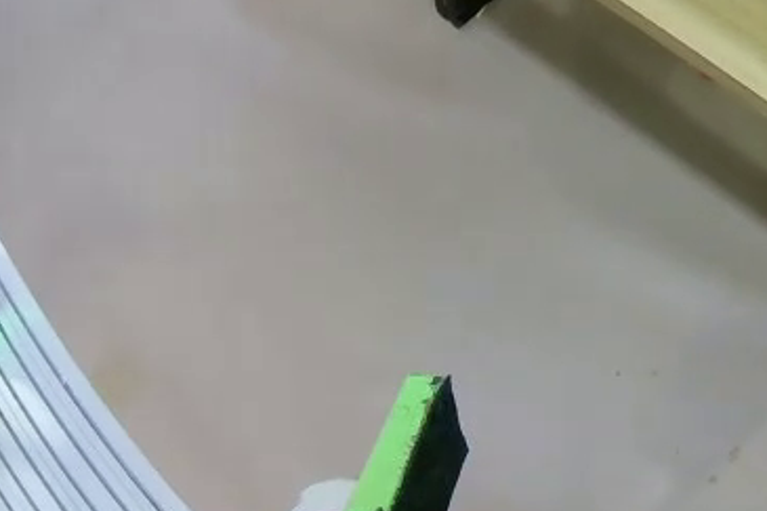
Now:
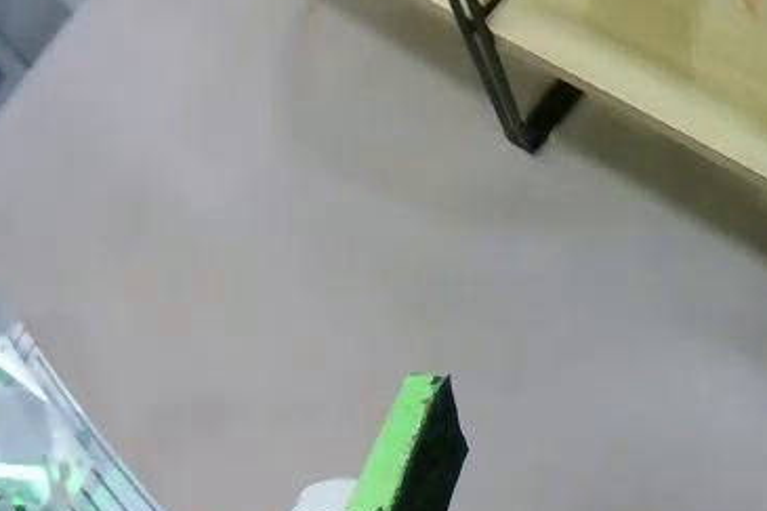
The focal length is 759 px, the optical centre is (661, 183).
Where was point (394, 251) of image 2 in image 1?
[318, 100]
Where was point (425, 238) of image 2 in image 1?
[349, 91]
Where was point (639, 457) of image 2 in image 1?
[520, 311]
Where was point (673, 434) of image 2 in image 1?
[555, 293]
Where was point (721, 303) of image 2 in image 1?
[616, 180]
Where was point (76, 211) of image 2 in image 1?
[25, 43]
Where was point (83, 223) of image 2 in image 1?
[29, 55]
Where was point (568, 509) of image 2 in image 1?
[445, 354]
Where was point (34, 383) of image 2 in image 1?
out of view
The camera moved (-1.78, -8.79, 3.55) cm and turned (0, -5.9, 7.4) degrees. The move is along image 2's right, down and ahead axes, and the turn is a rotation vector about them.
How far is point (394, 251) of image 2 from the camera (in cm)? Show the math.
Match in image 1: (318, 100)
Lens distortion: too large to triangulate
Depth by eye ≈ 56.1 cm
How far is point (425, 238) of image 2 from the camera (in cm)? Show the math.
Match in image 1: (349, 91)
Lens distortion: too large to triangulate
Depth by eye ≈ 56.4 cm
